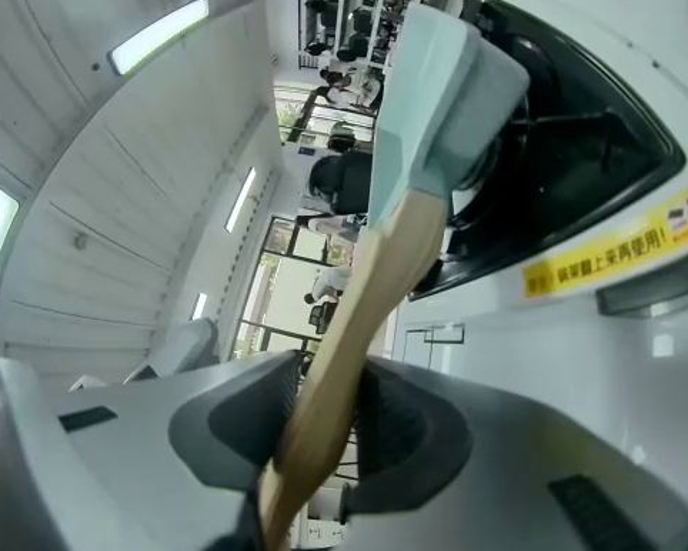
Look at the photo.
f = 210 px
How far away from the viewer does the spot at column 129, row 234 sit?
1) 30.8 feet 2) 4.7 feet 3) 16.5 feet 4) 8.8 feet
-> 2
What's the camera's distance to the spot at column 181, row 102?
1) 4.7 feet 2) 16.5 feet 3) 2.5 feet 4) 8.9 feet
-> 1
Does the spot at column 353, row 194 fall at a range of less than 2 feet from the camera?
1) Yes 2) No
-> 2
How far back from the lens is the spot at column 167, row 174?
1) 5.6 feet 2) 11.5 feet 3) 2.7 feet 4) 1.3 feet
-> 1
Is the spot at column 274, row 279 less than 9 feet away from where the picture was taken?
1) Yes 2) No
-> 2
